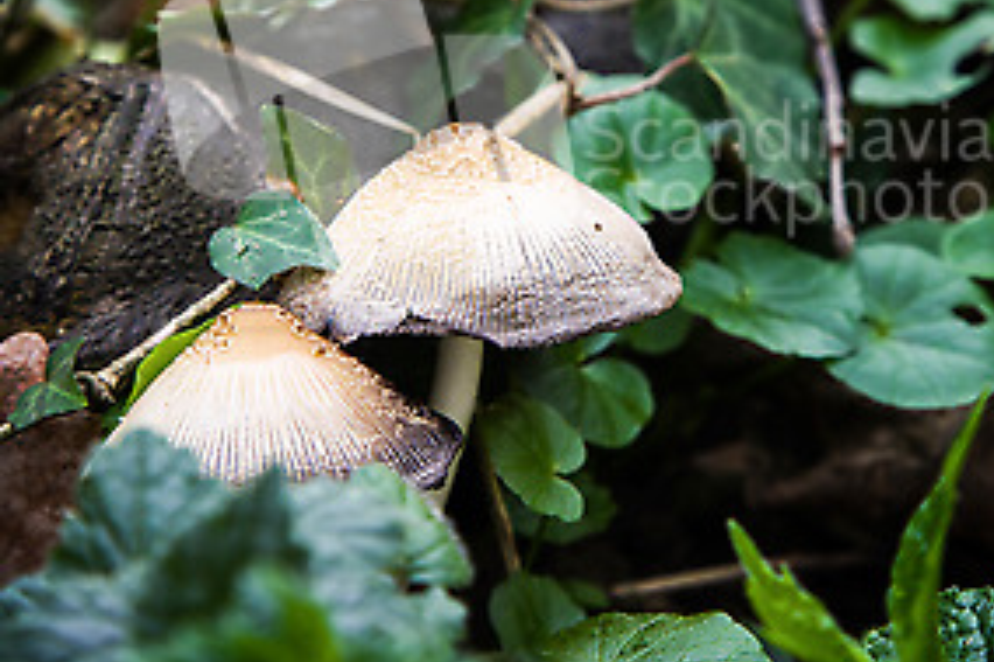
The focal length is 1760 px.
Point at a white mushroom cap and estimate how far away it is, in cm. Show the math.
Position in the image: (484, 250)
Endpoints: (295, 274), (673, 271)
Size in pixels = sqrt((673 - 295)**2 + (274 - 271)**2) = 378 px
Real size ~ 3.4 cm
Depth = focal length * real size / size in pixels = 1760 * 3.4 / 378 = 15.8 cm
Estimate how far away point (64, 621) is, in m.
0.130
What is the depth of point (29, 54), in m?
0.224
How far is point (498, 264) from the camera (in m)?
0.157
